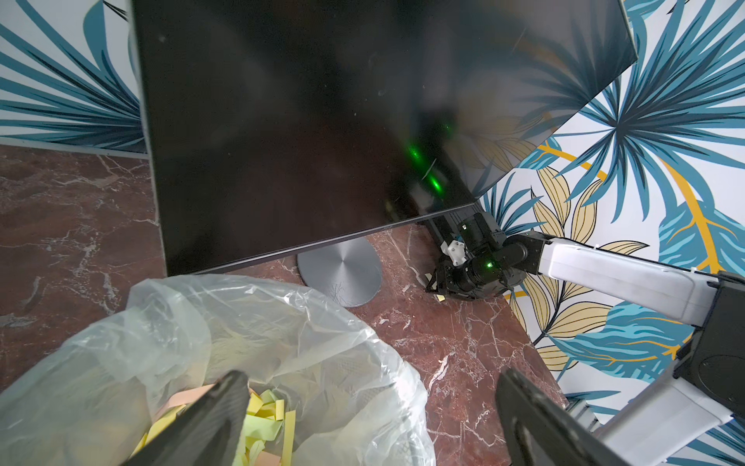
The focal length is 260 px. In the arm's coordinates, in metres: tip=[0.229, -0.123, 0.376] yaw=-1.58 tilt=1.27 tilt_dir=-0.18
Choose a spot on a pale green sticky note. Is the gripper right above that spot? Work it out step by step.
Pale green sticky note: at (260, 428)
Going straight down, the gripper lands at: (233, 464)
Gap right in the picture ~ 0.012 m
Gap up in the picture ~ 0.027 m
Picture right, in the arm's axes = (cos(yaw), sin(yaw)) = (cos(-1.58), sin(-1.58)) = (-0.009, -1.000)
Picture up, in the arm's axes = (-sin(yaw), cos(yaw)) = (1.000, -0.009)
Move = gap right * picture right + gap up * picture up = 0.012 * (-0.009, -1.000) + 0.027 * (1.000, -0.009) = (0.027, -0.012) m
Target = tip + move = (0.229, -0.123) + (0.027, -0.012) = (0.256, -0.135) m
Length of the move = sqrt(0.027**2 + (-0.012)**2) = 0.030 m
Lined up (within 0.02 m)? 0.030 >= 0.02, so no
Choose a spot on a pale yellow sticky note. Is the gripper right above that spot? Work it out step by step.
Pale yellow sticky note: at (288, 444)
Going straight down, the gripper lands at: (233, 464)
Gap right in the picture ~ 0.042 m
Gap up in the picture ~ 0.012 m
Picture right, in the arm's axes = (cos(yaw), sin(yaw)) = (cos(-1.58), sin(-1.58)) = (-0.009, -1.000)
Picture up, in the arm's axes = (-sin(yaw), cos(yaw)) = (1.000, -0.009)
Move = gap right * picture right + gap up * picture up = 0.042 * (-0.009, -1.000) + 0.012 * (1.000, -0.009) = (0.012, -0.042) m
Target = tip + move = (0.229, -0.123) + (0.012, -0.042) = (0.241, -0.165) m
Length of the move = sqrt(0.012**2 + (-0.042)**2) = 0.044 m
Lined up (within 0.02 m)? 0.044 >= 0.02, so no
